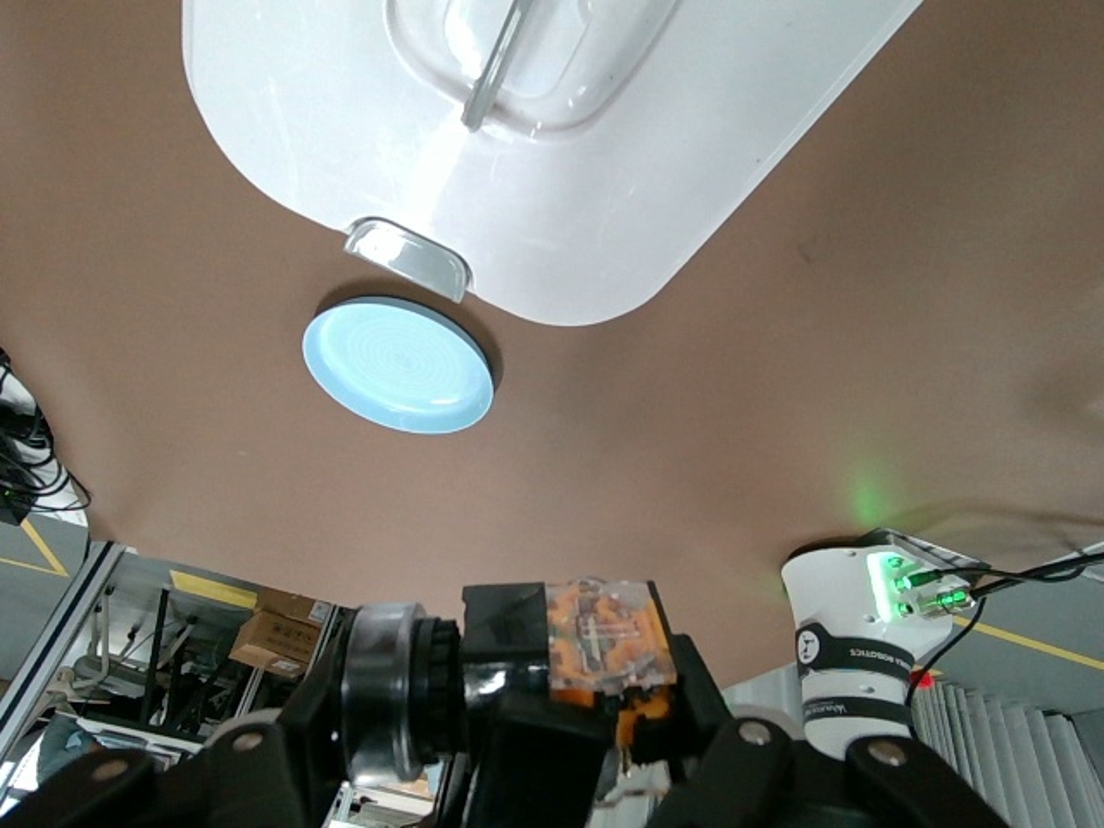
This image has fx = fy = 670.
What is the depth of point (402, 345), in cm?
64.4
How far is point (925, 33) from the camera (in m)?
0.367
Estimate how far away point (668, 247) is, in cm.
32.1
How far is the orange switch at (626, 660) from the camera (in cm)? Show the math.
True size: about 2.4 cm
Edges: (550, 664), (672, 659)
Apparent size = sqrt((672 - 550)^2 + (664 - 659)^2) = 122 px
Distance from the camera = focal length * true size / apparent size = 670 * 2.4 / 122 = 13.2 cm
